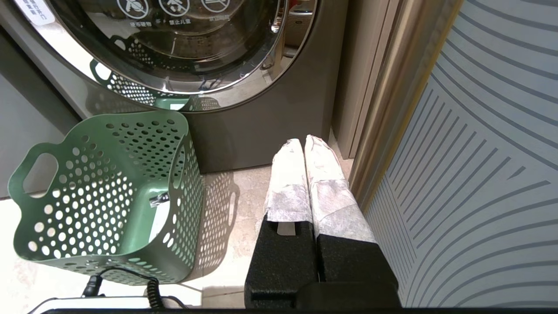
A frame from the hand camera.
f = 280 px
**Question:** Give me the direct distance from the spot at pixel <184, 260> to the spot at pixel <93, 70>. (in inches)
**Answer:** ~19.0 inches

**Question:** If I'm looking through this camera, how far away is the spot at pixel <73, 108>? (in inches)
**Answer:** ~27.6 inches

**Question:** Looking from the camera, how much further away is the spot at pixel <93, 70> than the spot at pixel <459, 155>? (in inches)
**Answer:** ~13.2 inches

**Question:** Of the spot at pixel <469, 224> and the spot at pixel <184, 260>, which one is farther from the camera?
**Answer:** the spot at pixel <184, 260>

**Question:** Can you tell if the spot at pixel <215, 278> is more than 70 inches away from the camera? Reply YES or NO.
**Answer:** NO

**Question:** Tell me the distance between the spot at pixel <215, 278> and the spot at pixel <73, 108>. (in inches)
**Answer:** ~22.2 inches

